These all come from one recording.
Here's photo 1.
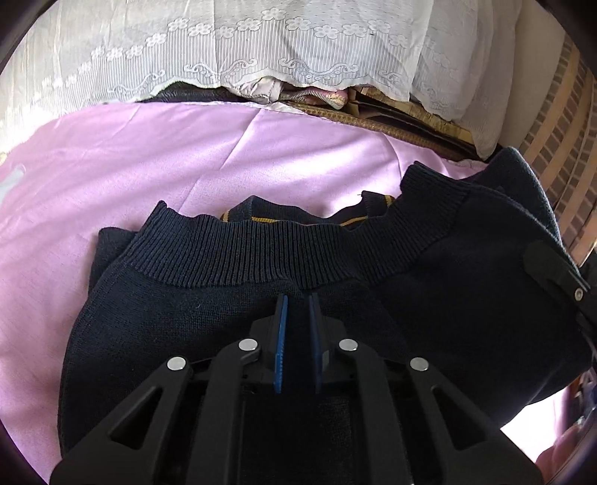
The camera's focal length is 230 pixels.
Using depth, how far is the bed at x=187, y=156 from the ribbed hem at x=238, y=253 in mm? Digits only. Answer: 181
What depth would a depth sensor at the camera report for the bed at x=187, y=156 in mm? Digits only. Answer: 248
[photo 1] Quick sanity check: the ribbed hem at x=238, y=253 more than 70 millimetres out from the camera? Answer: yep
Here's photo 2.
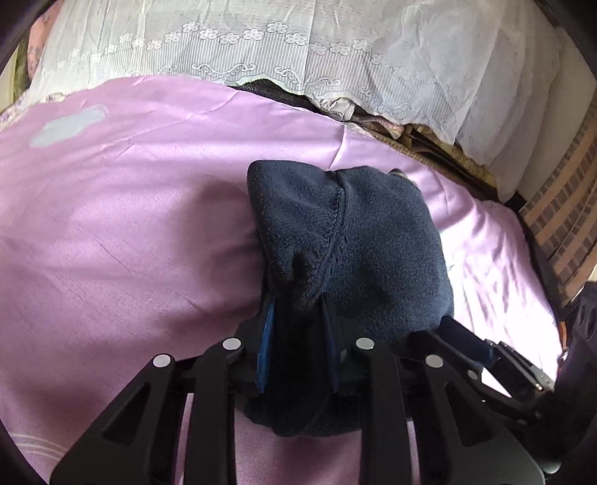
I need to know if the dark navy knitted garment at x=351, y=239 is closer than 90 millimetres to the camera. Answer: nope
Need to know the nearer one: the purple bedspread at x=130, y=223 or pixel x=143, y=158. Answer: purple bedspread at x=130, y=223
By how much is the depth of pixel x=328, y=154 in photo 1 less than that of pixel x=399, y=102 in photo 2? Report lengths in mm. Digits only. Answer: 172
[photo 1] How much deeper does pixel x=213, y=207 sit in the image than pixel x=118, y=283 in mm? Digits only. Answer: 94
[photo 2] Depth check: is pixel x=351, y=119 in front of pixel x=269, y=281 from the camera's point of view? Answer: nope
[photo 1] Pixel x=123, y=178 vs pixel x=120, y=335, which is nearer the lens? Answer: pixel x=120, y=335
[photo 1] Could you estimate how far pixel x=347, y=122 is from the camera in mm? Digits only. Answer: 483
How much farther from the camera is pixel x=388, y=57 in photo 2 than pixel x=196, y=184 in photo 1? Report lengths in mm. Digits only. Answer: 186
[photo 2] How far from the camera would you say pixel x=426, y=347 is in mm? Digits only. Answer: 110
